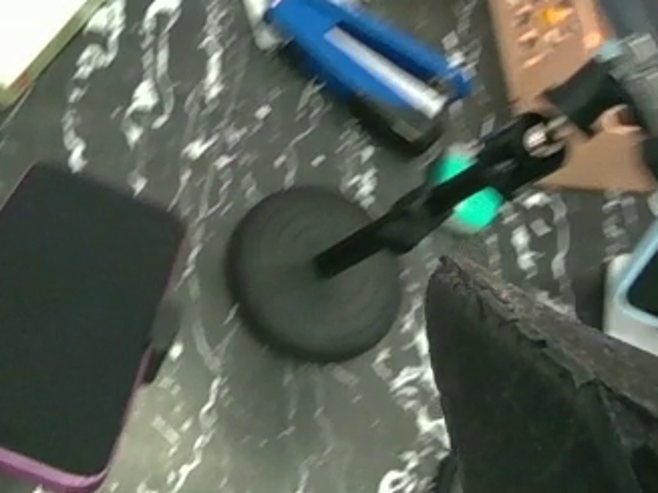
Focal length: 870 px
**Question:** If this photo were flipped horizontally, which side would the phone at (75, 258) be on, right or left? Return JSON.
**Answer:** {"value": "right"}

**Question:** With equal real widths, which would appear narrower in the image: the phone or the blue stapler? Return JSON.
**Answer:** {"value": "the blue stapler"}

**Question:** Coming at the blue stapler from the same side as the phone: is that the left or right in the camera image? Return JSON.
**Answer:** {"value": "left"}

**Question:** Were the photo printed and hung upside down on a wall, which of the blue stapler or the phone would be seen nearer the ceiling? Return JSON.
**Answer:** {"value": "the phone"}

